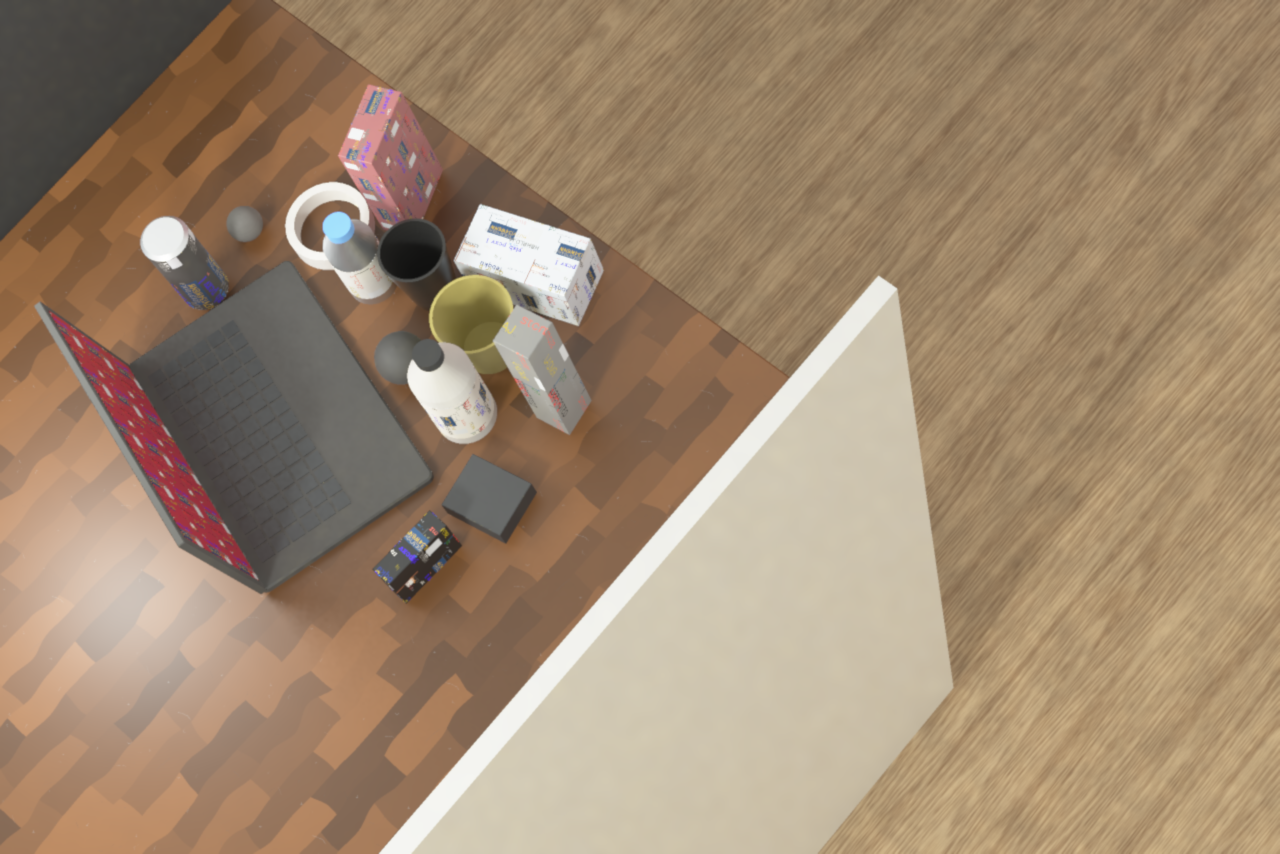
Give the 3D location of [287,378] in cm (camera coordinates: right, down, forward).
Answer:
(-37.9, -5.2, 237.1)

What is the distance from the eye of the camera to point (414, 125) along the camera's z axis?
7.678ft

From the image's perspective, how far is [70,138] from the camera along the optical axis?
2.578m

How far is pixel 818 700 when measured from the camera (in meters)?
2.498

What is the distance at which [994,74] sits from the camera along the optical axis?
340.8cm

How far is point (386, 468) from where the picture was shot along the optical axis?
2.314m

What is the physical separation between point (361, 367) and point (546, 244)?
9.64 inches

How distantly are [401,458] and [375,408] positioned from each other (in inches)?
2.61

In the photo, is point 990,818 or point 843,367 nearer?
point 843,367

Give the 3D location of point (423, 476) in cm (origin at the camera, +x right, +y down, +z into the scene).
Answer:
(-22.6, 5.2, 230.3)

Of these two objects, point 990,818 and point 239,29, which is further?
point 990,818

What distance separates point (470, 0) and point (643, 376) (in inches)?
58.30

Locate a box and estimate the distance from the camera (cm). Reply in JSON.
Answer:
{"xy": [417, 557], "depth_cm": 221.5}

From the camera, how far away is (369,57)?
361.1 cm

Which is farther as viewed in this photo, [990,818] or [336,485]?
[990,818]

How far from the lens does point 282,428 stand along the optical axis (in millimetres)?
2351

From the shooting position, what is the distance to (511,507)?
225.5 cm

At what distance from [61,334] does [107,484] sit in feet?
0.720
